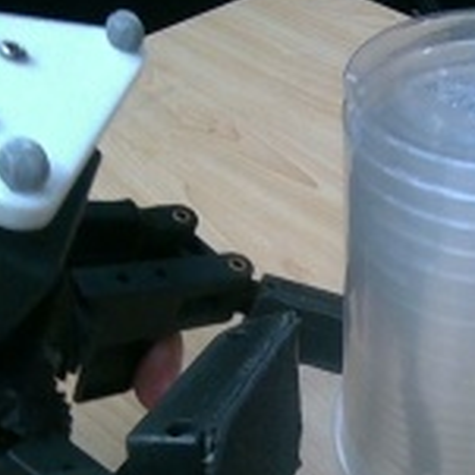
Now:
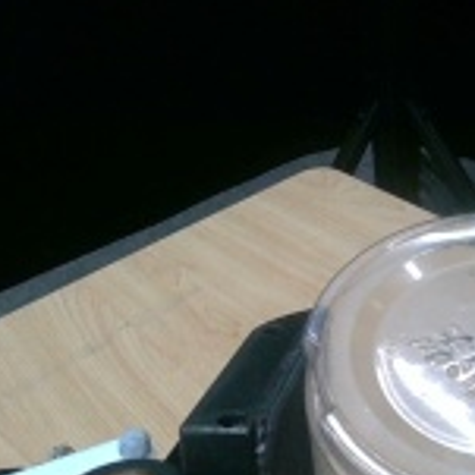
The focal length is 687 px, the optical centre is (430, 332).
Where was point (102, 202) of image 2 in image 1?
hidden
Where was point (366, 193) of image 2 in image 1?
[351, 2]
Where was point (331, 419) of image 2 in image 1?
moved
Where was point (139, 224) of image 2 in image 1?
hidden
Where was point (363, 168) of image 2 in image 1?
hidden
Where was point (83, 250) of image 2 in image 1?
hidden
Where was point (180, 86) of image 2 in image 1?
out of view
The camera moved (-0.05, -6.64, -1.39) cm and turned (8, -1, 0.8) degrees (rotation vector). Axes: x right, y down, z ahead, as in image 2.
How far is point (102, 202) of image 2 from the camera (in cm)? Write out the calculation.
In image 1: hidden, so can't triangulate
Depth: about 110.5 cm
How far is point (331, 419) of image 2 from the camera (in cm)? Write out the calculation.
In image 1: it moved, so can't triangulate
Depth: about 7.7 cm
